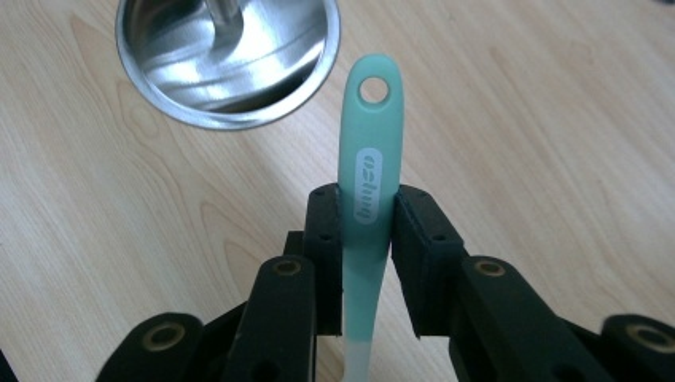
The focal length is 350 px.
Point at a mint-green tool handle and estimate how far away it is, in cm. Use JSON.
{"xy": [371, 132], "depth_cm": 8.9}
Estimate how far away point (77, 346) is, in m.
0.192
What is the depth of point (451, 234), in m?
0.076
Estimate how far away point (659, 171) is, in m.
0.239
